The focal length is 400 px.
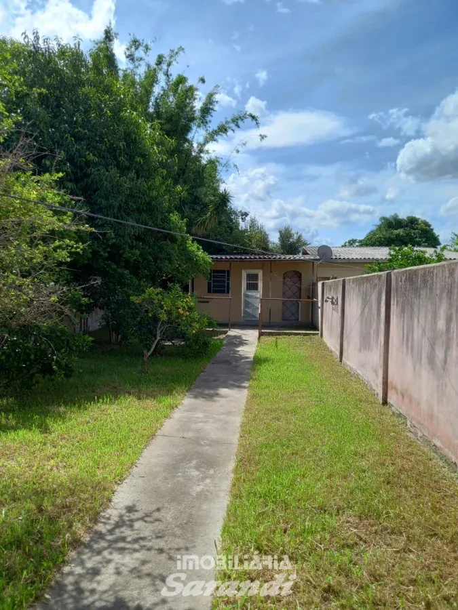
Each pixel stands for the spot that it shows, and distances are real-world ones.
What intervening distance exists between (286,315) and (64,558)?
14.3 metres

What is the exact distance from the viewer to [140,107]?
1105 centimetres

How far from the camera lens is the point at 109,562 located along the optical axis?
2541 mm

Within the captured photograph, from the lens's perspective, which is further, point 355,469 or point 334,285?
point 334,285

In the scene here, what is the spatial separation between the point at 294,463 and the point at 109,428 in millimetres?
2275

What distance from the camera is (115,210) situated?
897 centimetres

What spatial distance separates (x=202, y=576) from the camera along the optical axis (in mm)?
2428

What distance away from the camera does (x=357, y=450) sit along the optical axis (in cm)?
417

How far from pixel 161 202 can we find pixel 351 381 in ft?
20.3

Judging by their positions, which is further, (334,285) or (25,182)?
(334,285)

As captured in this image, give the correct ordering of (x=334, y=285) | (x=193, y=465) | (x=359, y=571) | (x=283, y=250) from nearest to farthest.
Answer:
1. (x=359, y=571)
2. (x=193, y=465)
3. (x=334, y=285)
4. (x=283, y=250)

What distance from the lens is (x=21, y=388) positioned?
5.99 m

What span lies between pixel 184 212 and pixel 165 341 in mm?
9438

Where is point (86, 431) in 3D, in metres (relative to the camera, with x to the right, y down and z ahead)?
(-1.67, 1.49, 4.73)

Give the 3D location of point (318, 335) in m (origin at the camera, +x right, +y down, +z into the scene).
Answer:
(2.93, 0.99, 13.18)

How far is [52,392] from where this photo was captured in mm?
6449

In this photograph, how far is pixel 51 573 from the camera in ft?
7.89

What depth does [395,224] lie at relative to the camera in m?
35.5

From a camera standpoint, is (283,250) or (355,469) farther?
(283,250)

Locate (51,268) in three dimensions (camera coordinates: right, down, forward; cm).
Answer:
(-298, -61, 680)

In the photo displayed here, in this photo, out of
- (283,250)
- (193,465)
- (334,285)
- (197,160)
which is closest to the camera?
(193,465)

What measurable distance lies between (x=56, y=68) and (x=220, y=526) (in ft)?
32.3

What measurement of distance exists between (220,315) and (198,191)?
6277 millimetres
